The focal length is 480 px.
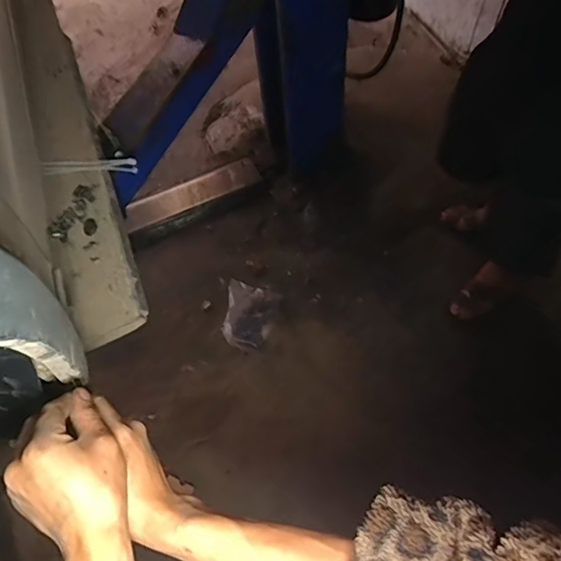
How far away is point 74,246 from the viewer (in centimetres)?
71.2

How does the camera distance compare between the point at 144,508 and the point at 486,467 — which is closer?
the point at 144,508

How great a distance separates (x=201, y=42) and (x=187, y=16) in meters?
0.060

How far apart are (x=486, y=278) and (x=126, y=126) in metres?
1.240

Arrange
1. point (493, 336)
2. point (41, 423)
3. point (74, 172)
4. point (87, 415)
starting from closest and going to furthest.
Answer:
point (41, 423) < point (87, 415) < point (74, 172) < point (493, 336)

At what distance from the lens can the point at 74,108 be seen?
0.849m

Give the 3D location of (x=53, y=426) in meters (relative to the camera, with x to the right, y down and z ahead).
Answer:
(-0.174, 0.111, 0.361)

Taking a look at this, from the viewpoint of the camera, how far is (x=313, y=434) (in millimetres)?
1580

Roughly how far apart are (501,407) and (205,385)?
0.962m

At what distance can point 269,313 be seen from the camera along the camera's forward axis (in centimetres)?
167.2

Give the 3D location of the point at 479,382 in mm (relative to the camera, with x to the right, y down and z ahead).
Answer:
(648, 331, 1579)

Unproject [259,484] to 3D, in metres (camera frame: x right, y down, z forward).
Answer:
(-0.066, 0.621, 1.460)

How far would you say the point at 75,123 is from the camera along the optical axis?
82.3cm

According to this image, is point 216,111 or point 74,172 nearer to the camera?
point 74,172

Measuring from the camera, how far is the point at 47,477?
1.113ft

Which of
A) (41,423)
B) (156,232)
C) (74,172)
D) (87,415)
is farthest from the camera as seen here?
(156,232)

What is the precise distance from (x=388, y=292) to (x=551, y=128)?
68.8cm

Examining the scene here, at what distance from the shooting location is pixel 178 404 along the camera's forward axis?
155.3cm

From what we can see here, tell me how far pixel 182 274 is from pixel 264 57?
2.697ft

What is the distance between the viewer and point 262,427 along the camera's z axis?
154.1 centimetres

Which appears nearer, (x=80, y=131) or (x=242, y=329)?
(x=80, y=131)

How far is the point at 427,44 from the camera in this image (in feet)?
7.979

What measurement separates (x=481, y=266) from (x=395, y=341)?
0.381 metres
